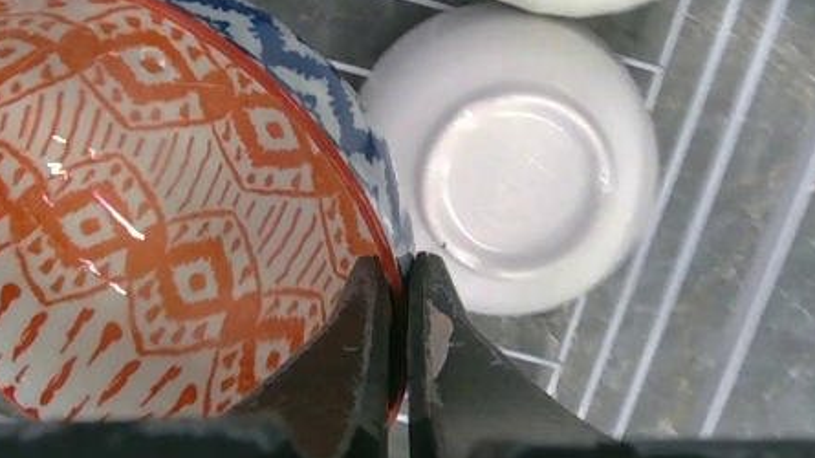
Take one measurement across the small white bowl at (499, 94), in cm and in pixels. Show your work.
Actual size ~ 9.9 cm
Edges: (468, 8), (574, 295)
Size in the image = sqrt((574 - 468)**2 + (295 - 8)**2) = 306 px
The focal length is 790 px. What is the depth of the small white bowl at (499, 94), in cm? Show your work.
Depth = focal length * actual size / size in the image = 790 * 9.9 / 306 = 25.6 cm
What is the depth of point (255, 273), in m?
0.19
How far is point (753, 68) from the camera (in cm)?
30.5
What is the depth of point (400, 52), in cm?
26.6
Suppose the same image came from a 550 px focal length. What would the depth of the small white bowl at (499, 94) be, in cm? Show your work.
Depth = focal length * actual size / size in the image = 550 * 9.9 / 306 = 17.8 cm
